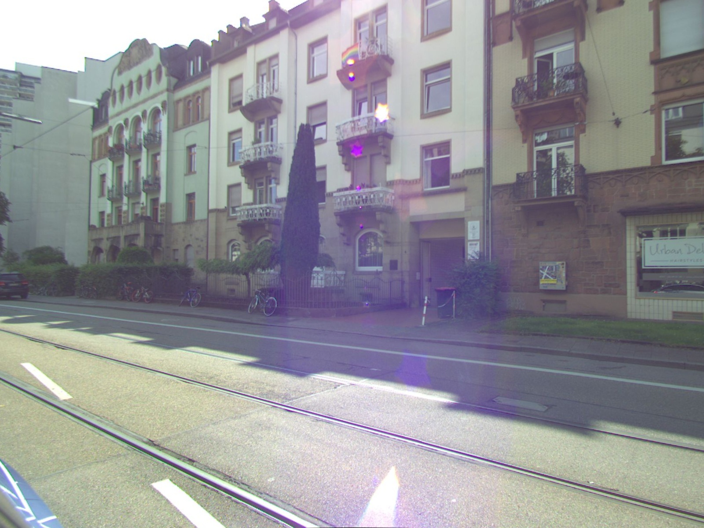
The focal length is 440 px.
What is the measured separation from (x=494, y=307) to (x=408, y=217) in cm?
615

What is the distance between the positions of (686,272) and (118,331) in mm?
19788

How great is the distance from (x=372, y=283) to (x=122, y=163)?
28.4 meters

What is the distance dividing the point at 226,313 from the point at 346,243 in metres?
7.03

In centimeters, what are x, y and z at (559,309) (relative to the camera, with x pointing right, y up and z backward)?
(779, -166, -1637)

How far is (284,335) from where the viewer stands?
11.8 meters

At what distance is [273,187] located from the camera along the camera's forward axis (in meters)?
26.2

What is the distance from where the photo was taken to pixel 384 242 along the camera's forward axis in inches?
806

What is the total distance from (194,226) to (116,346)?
23.3 m

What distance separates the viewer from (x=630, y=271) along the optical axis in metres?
14.8

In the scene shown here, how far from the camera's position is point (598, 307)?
50.4 ft

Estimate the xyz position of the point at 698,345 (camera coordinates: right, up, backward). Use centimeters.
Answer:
(736, -169, -920)

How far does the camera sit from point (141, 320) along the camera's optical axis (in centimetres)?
1567

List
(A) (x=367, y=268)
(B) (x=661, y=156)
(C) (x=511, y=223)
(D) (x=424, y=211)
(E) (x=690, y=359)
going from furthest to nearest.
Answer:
(A) (x=367, y=268), (D) (x=424, y=211), (C) (x=511, y=223), (B) (x=661, y=156), (E) (x=690, y=359)

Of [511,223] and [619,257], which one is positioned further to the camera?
[511,223]

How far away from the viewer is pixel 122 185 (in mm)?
37613

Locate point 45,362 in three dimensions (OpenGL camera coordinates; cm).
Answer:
(-517, -162, -752)

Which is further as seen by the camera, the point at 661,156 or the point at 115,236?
the point at 115,236

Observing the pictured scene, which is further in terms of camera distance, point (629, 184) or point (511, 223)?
point (511, 223)

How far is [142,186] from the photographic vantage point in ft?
116

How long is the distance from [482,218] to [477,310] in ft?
13.5

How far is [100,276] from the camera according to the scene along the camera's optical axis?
1052 inches

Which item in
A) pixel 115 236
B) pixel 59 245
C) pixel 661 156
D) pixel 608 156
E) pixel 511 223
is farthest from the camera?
pixel 59 245
